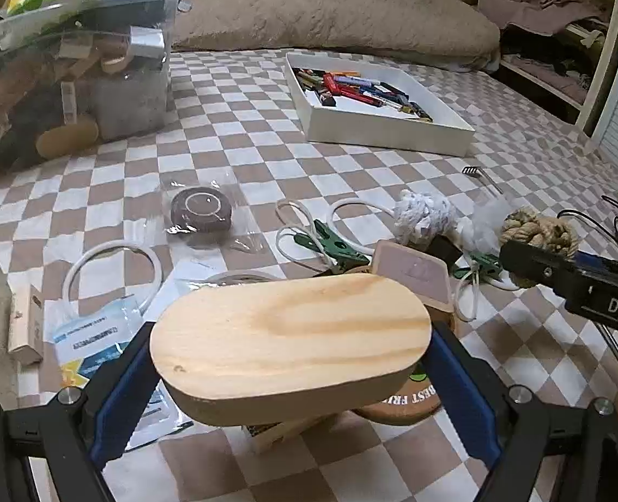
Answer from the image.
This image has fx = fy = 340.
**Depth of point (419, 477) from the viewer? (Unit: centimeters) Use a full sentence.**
Point (419, 477) lies at roughly 15.4 cm from the camera.

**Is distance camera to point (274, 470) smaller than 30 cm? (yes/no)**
yes

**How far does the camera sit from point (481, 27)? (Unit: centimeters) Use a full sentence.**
As far as I can tell, point (481, 27) is 90.5 cm from the camera.

